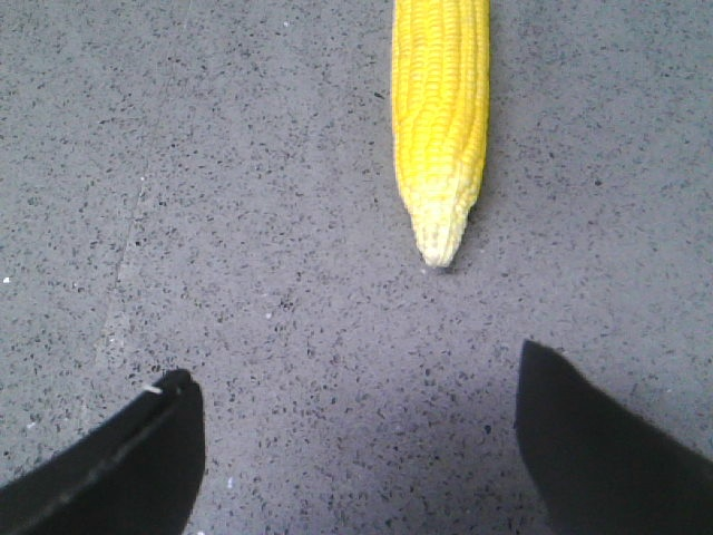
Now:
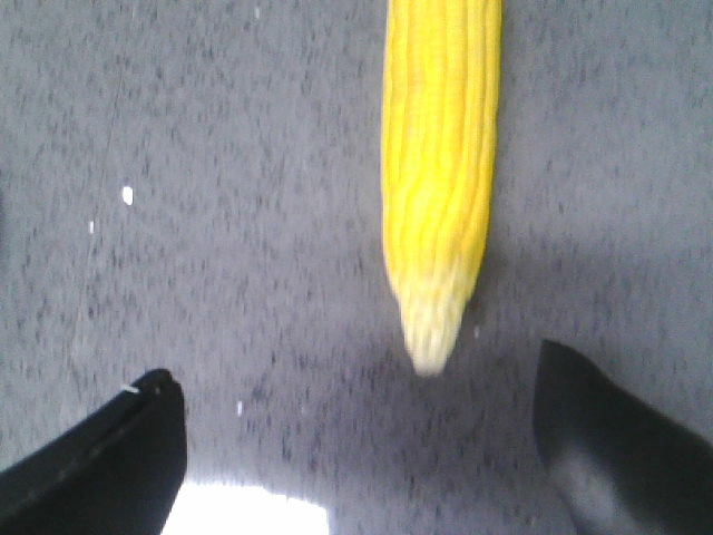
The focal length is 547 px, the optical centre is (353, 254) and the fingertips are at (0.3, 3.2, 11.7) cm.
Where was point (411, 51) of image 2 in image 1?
[414, 21]
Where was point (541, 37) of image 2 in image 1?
[525, 33]
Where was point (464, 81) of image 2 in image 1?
[458, 37]
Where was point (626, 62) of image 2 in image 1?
[599, 48]
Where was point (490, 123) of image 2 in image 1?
[483, 71]
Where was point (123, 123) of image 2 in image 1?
[172, 101]
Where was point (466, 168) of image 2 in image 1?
[464, 100]
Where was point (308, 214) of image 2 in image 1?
[328, 166]
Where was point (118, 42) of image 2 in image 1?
[171, 47]
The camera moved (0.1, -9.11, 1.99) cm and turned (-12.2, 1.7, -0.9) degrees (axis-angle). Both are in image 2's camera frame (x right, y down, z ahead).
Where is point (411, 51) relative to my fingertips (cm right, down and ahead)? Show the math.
Same point in image 1: (414, 21)
Lens distortion: small
With the camera's turn undone = (414, 21) rotated by (12.2, -1.7, 0.9) degrees = (409, -131)
Shift in y = -131 - 51 = -182 px
Pixels from centre = -131 - 254 = -385 px
Depth = (focal length * move down - pixels from centre * move ahead) / shift = (547 * (-9.11) - (-385) * 1.99) / (-182) = (-4983.17 - (-766.15)) / (-182) = -4217.02 / (-182) = 23.2 cm
Right of the camera = (x - centre x) * depth / focal length = (411 - 353) * 23.2 / 547 = 2.5 cm
Down from the camera = (y - centre y) * depth / focal length = (51 - 254) * 23.2 / 547 = -8.6 cm
Offset = (right, down, depth) - fingertips = (2.5, -8.6, 23.2) - (0.3, 3.2, 11.7) = (2.2, -11.8, 11.5) cm
Between the fingers? no
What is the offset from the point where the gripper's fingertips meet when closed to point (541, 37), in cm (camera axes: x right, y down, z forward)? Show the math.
Same point in image 1: (525, 33)
Lens distortion: small
With the camera's turn undone = (525, 33) rotated by (12.2, -1.7, 0.9) degrees = (531, -112)
Shift in y = -112 - 37 = -149 px
Pixels from centre = -112 - 254 = -366 px
Depth = (focal length * move down - pixels from centre * move ahead) / shift = (547 * (-9.11) - (-366) * 1.99) / (-149) = (-4983.17 - (-728.34)) / (-149) = -4254.83 / (-149) = 28.6 cm
Right of the camera = (x - centre x) * depth / focal length = (541 - 353) * 28.6 / 547 = 9.8 cm
Down from the camera = (y - centre y) * depth / focal length = (37 - 254) * 28.6 / 547 = -11.3 cm
Offset = (right, down, depth) - fingertips = (9.8, -11.3, 28.6) - (0.3, 3.2, 11.7) = (9.5, -14.5, 16.9) cm
Between the fingers? no
